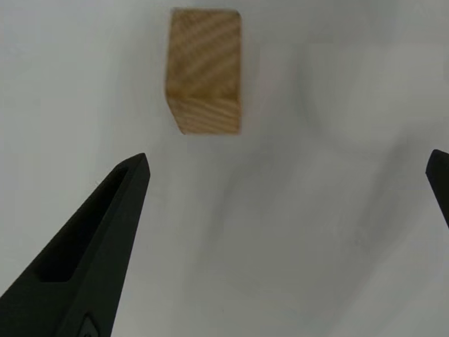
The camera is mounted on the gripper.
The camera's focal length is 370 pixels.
- est. length of the block: 49 mm
- grip width for the block: 26 mm
- the block depth: 129 mm
